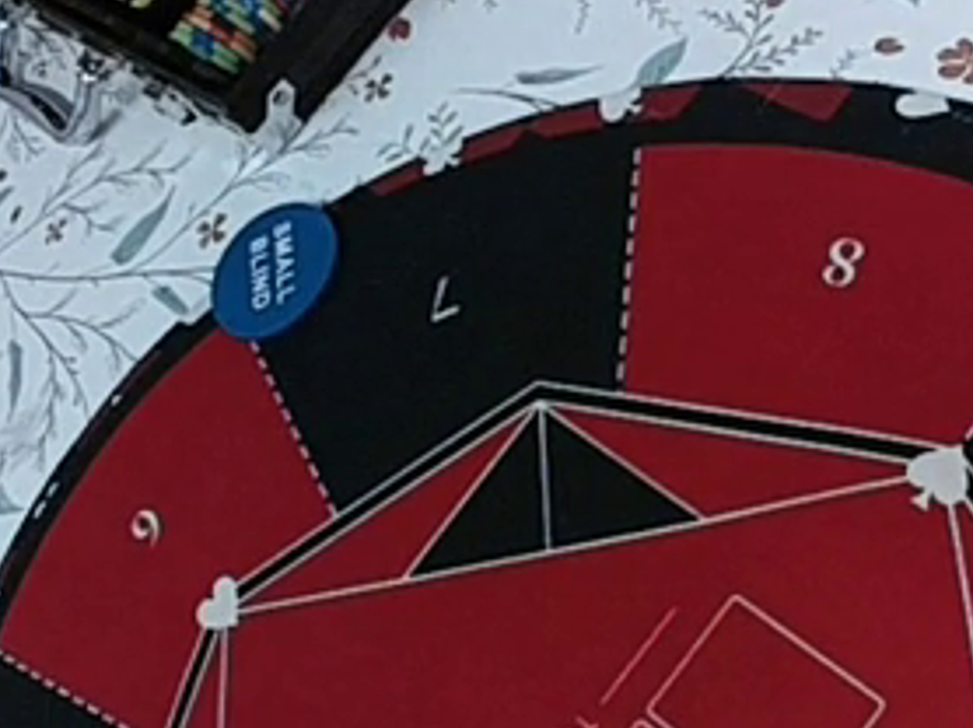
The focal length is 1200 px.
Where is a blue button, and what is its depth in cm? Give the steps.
Pixel: (274, 267)
Endpoints: (222, 323), (328, 217)
Size in the image = √((328 - 222)² + (323 - 217)²) = 150 px
True size ≈ 4.8 cm
Depth = focal length · true size / size in the image = 1200 · 4.8 / 150 = 38.4 cm
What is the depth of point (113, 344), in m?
0.394
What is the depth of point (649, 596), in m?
0.291
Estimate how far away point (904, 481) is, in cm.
27.8
